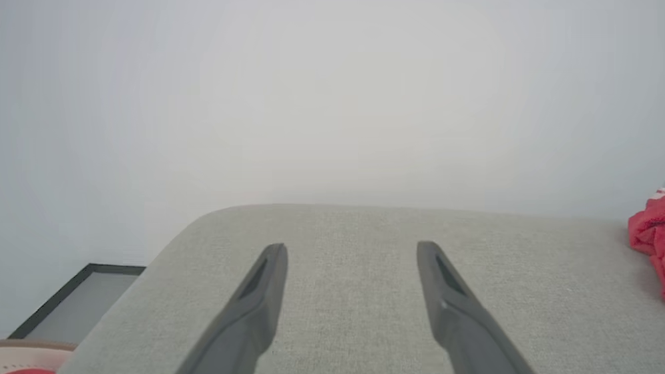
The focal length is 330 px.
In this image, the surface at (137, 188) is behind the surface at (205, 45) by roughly 17.5 cm.
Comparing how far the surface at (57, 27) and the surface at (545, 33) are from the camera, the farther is the surface at (57, 27).
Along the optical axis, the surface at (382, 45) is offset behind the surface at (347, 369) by 31.5 cm.
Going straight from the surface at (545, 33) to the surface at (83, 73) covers 84.8 cm.
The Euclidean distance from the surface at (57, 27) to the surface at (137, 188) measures 34.2 cm.
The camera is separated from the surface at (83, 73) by 65.9 cm.
